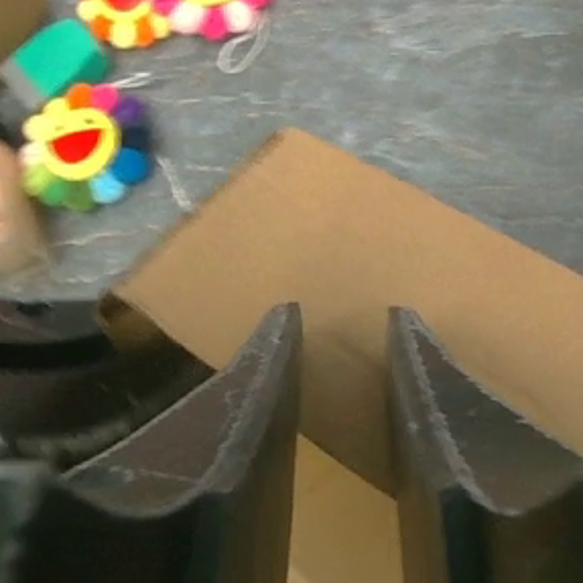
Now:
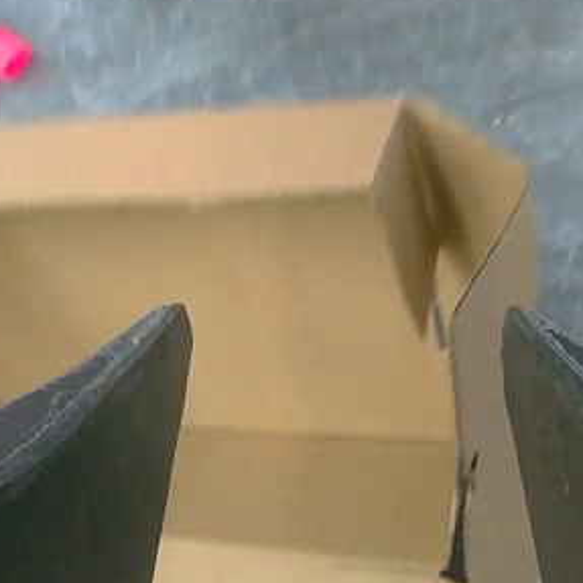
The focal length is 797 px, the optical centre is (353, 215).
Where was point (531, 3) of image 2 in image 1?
out of view
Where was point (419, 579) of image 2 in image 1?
out of view
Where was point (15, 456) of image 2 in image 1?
on the gripper
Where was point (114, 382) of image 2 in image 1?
on the gripper
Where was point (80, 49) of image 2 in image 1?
out of view
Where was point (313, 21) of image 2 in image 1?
out of view
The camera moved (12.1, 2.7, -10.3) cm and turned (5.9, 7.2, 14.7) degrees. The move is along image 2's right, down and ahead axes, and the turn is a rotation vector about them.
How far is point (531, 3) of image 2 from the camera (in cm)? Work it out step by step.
Same point in image 1: out of view, so can't triangulate
Depth by eye ≈ 46.6 cm
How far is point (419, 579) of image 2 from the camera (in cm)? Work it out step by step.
Same point in image 1: out of view, so can't triangulate
Depth by eye ≈ 34.8 cm
